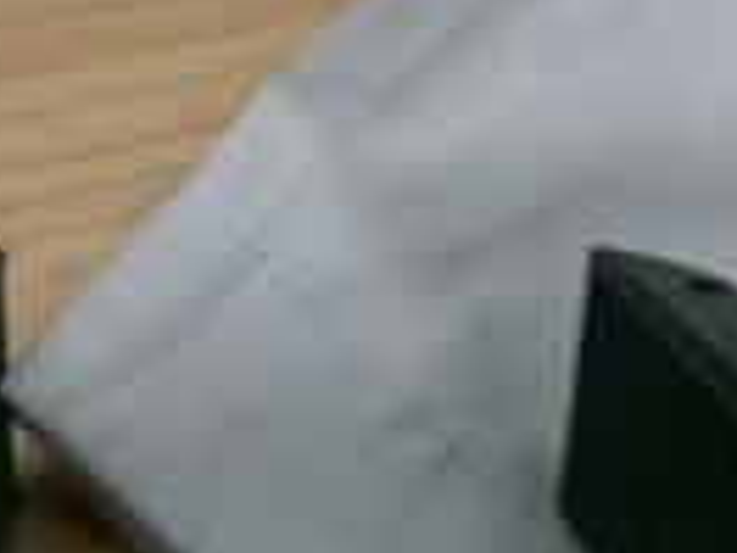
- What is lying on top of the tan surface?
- A pale grey cloth
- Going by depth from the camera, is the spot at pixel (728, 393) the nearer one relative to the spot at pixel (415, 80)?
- Yes.
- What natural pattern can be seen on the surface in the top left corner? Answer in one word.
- Grain
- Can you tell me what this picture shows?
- A close-up of pale grey fabric with a stitched hem lying on a wooden surface, with dark gripper fingers at the edges of the view.
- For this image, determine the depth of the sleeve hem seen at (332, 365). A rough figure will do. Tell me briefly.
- In camera coordinates, the sleeve hem seen at (332, 365) has a depth of 11 cm.
